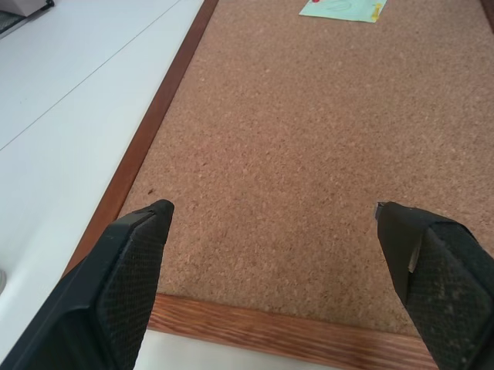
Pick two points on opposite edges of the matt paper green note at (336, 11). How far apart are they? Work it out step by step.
Real span ≈ 7.6 cm
Edge pixels: (301, 11), (380, 11)
Span in the image = 380 - 301 = 79 px
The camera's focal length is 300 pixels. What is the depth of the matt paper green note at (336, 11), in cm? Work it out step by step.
Depth = focal length * real span / span in the image = 300 * 7.6 / 79 = 28.9 cm
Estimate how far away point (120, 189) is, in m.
0.214
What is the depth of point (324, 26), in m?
0.284
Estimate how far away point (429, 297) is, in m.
0.073
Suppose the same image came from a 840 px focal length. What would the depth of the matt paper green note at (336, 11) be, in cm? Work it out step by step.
Depth = focal length * real span / span in the image = 840 * 7.6 / 79 = 80.8 cm
